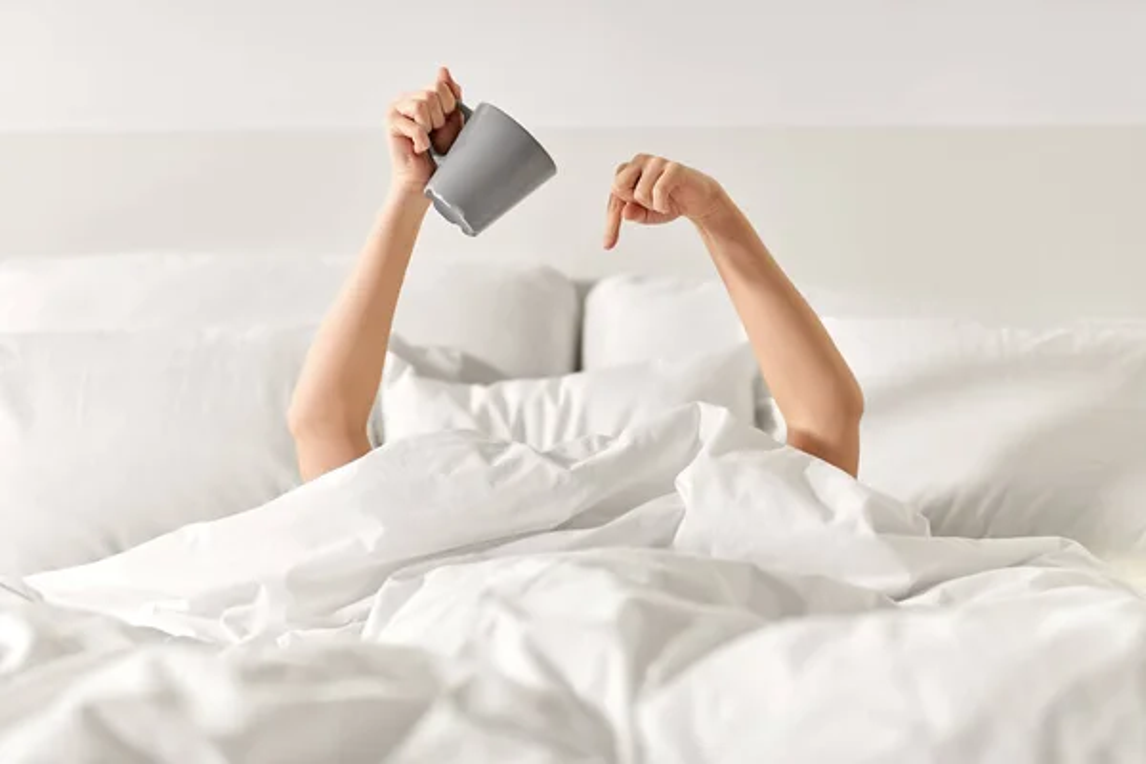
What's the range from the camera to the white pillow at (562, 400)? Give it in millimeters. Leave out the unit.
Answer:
2104
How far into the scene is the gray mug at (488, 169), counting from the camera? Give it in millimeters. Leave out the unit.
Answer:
1710
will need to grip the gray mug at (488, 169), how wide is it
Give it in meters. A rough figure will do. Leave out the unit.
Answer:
0.10
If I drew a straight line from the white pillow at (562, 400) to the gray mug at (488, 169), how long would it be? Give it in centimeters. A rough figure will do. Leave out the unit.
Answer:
44
